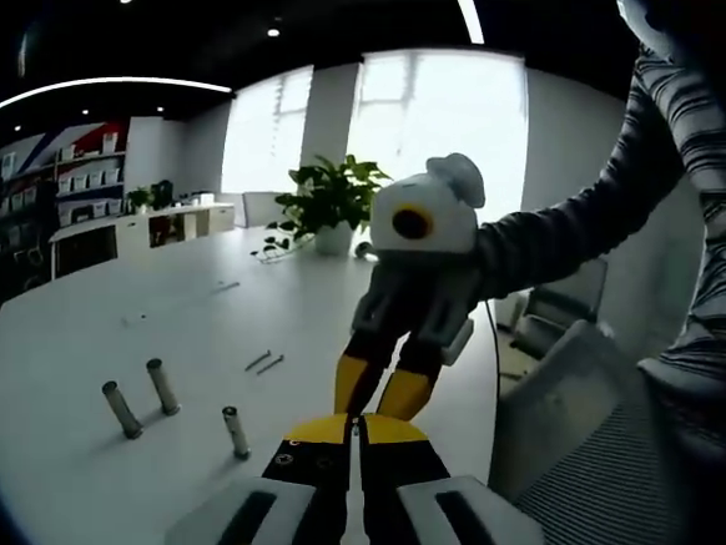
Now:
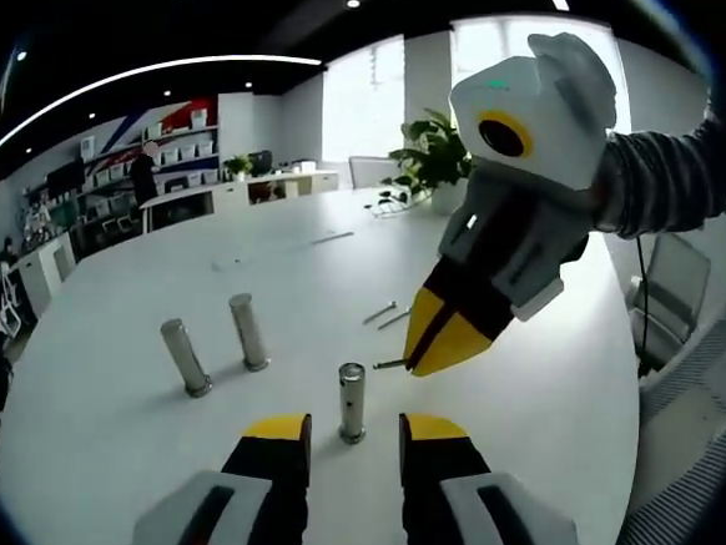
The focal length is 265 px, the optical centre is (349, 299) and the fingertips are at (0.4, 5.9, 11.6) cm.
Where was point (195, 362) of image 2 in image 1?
[128, 411]
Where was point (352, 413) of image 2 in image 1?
[238, 439]
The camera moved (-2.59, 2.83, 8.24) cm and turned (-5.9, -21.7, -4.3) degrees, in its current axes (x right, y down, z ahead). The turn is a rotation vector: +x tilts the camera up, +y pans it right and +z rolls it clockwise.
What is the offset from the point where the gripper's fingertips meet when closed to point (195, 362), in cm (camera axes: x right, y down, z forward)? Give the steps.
Match in image 1: (128, 411)
Lens distortion: too large to triangulate
Estimated depth ≈ 17.5 cm
Right of the camera ≈ -11.9 cm
Down from the camera ≈ 4.9 cm
Offset = (right, down, depth) − fingertips = (-11.9, 4.9, 17.5) − (0.4, 5.9, 11.6) = (-12.3, -1.0, 5.9) cm
If I closed now, would that point be between the fingertips? no
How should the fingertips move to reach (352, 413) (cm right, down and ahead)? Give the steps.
Match in image 1: (238, 439)
Lens distortion: too large to triangulate
Estimated depth ≈ 14.1 cm
Right of the camera ≈ 0.2 cm
Down from the camera ≈ 6.5 cm
Offset = (right, down, depth) − fingertips = (0.2, 6.5, 14.1) − (0.4, 5.9, 11.6) = (-0.2, 0.6, 2.5) cm
If I closed now, would that point be between the fingertips? no
